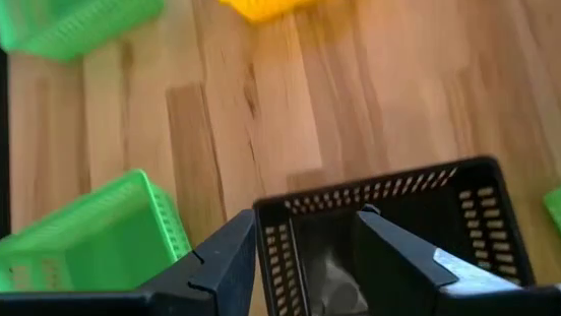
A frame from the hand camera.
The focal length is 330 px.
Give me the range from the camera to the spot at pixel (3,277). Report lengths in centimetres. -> Roughly 25.8 cm.
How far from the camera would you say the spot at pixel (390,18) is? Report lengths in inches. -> Roughly 11.1 in.
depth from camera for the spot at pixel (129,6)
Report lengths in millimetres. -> Roughly 302 mm.
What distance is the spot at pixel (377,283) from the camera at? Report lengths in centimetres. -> Roughly 8.5 cm.
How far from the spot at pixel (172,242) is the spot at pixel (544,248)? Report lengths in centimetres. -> Roughly 26.8 cm.
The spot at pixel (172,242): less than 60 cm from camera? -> Yes.
